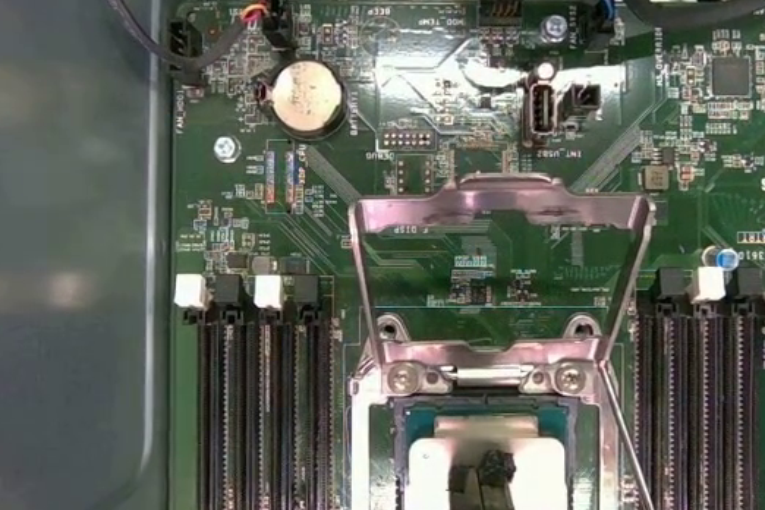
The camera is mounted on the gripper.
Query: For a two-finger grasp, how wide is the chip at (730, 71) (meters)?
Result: I'd estimate 0.012m.
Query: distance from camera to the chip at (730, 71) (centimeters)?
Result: It's roughly 17.0cm from the lens.
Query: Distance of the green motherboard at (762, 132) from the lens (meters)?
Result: Somewhere near 0.170m.
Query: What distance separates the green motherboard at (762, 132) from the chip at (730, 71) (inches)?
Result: About 0.8in apart.
